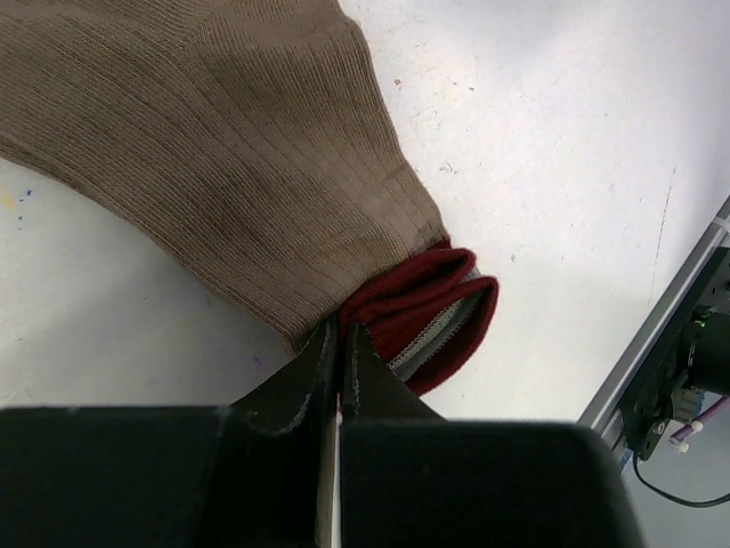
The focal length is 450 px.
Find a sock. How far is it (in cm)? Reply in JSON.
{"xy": [227, 148], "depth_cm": 11.8}
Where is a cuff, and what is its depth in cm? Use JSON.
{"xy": [431, 325], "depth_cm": 16.0}
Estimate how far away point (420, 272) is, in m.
0.15
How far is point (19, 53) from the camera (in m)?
0.09
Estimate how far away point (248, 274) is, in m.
0.13
